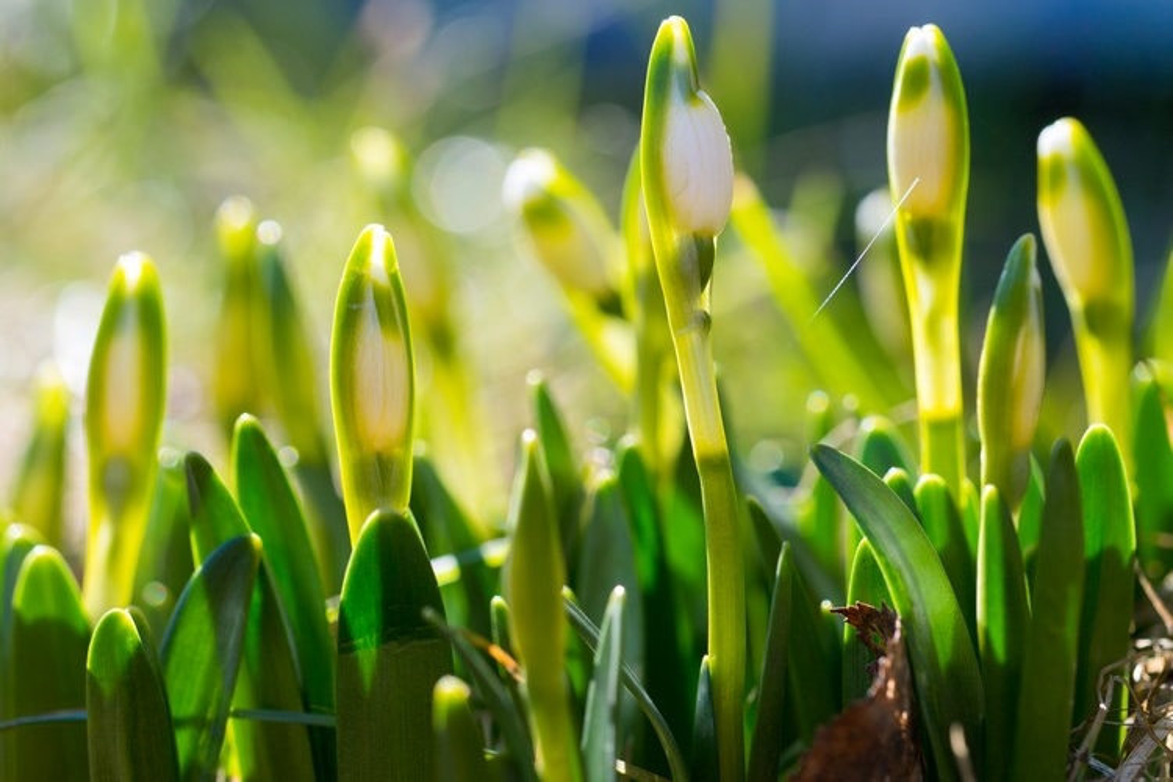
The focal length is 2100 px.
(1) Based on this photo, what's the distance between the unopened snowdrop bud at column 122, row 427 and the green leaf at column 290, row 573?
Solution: 3.1 centimeters
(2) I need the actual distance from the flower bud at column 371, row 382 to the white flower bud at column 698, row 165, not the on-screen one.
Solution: 4.2 centimeters
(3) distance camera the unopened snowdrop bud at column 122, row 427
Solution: 25.5 centimeters
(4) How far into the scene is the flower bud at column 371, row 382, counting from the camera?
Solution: 22.3 centimeters
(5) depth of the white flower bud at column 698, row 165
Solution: 21.2 centimeters
